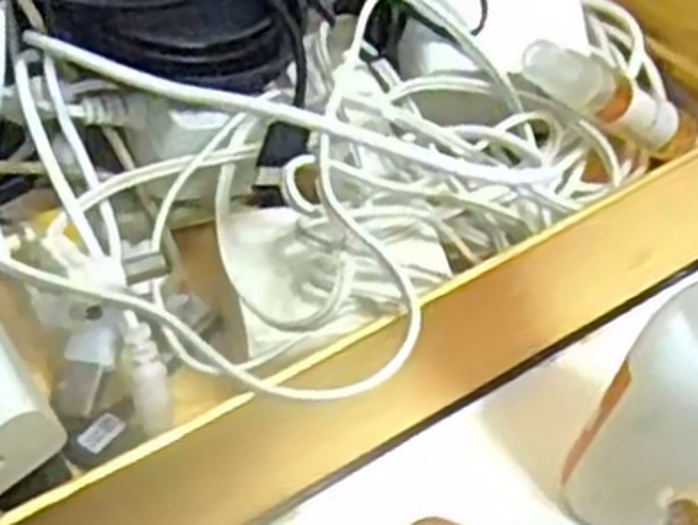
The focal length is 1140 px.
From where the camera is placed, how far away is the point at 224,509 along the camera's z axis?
0.254m

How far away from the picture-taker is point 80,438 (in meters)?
0.250

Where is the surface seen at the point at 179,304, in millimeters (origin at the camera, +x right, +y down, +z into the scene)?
(-41, 10, 271)

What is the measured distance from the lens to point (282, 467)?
261 mm

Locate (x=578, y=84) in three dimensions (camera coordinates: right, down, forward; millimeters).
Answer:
(53, -41, 273)

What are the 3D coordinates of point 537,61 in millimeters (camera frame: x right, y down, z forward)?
(43, -46, 266)

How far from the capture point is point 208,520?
0.827 feet

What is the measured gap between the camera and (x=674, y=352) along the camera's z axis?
0.718ft

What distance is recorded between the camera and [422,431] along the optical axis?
276mm

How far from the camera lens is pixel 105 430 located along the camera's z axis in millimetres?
253

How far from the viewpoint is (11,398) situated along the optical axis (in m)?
0.225

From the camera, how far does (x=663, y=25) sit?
0.346 meters
